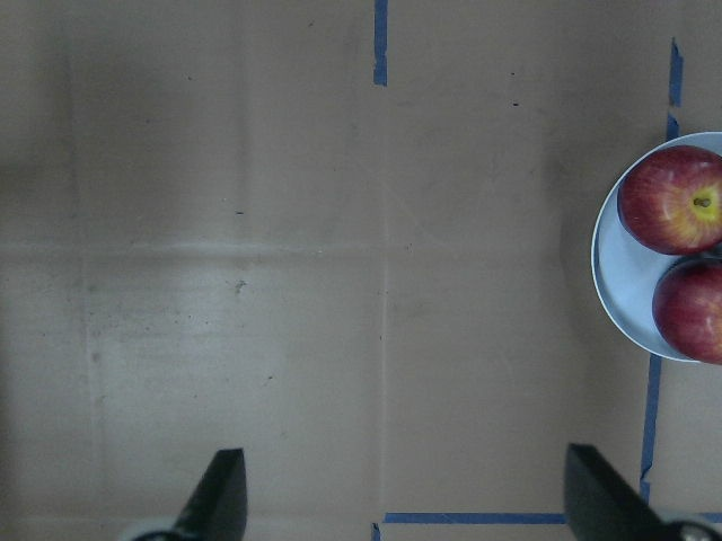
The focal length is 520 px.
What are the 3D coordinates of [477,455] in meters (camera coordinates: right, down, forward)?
(0.100, 0.159, 0.452)

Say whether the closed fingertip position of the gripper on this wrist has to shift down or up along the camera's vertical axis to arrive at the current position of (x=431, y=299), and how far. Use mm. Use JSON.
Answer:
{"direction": "up", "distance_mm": 35}

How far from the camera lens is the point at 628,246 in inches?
16.58

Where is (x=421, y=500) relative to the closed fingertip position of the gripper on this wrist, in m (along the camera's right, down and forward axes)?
(0.039, 0.143, 0.297)

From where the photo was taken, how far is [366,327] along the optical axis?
0.44 m

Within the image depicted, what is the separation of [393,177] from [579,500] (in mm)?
320

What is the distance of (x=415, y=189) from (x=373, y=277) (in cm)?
7.9

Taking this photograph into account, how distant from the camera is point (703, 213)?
0.36 m

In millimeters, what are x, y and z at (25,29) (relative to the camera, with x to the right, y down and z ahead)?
(-265, -191, 409)

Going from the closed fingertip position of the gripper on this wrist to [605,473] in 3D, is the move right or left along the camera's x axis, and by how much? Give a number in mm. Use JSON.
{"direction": "right", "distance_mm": 46}

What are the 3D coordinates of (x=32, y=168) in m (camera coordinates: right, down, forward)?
(-0.268, -0.084, 0.423)

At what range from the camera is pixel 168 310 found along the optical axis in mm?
437

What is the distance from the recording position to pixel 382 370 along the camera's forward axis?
44.3 cm

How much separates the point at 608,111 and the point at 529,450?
0.950 ft

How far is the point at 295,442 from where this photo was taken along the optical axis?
45.1 centimetres

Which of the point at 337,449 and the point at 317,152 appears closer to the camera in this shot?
the point at 317,152

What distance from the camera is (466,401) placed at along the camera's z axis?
0.45 m

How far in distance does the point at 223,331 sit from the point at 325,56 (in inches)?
9.36

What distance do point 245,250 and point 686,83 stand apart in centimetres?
37.8

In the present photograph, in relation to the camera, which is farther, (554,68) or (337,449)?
(337,449)

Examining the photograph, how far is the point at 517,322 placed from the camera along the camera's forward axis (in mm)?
438

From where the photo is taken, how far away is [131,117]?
0.42 meters

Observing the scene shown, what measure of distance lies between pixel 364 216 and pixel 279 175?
7.7 cm

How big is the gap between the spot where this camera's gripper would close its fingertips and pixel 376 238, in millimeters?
282
